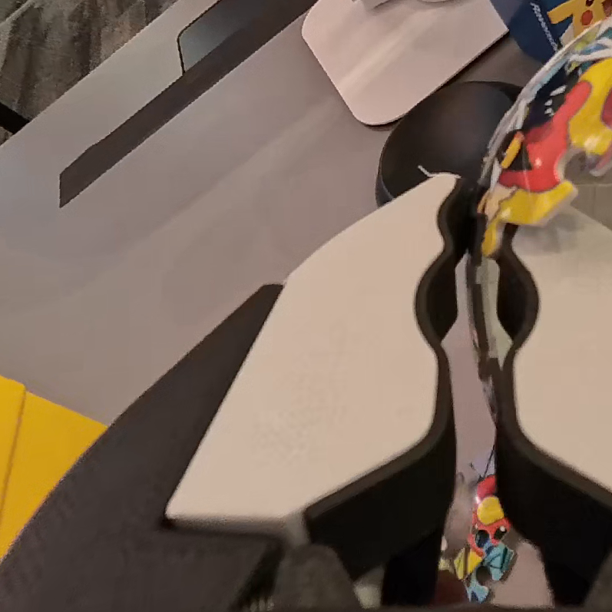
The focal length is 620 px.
**Estimate the distance between the camera and point (312, 490). [cm]**
7.1

**Looking at this photo, what's the depth of point (573, 408)? [cm]**
7.1

**For point (219, 187) and point (296, 367), which is farther from the camera?**
point (219, 187)

